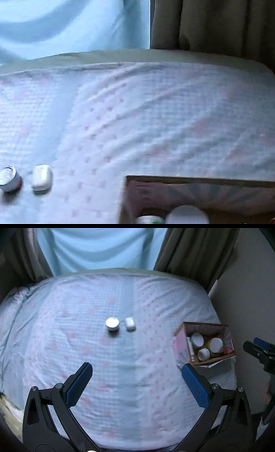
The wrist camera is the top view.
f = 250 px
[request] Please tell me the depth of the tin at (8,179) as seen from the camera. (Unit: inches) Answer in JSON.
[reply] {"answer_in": 15.9}
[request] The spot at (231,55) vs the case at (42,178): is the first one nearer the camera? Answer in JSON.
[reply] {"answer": false}
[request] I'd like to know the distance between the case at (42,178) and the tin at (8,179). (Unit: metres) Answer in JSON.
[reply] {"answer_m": 0.067}
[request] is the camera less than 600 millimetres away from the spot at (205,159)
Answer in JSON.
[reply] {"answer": true}
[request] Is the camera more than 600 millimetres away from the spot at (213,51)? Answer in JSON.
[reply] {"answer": true}
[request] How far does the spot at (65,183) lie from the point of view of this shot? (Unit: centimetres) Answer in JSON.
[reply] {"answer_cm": 42.4}
